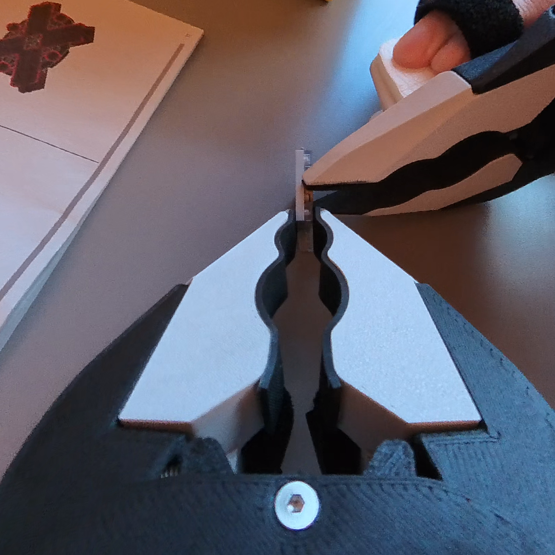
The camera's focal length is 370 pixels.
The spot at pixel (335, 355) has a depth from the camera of 3.0 inches.
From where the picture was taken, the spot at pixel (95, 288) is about 6.0 inches away.
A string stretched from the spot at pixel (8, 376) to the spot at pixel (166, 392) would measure 3.8 inches.
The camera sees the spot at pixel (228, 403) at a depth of 2.8 inches.
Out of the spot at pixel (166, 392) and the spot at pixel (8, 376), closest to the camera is the spot at pixel (166, 392).
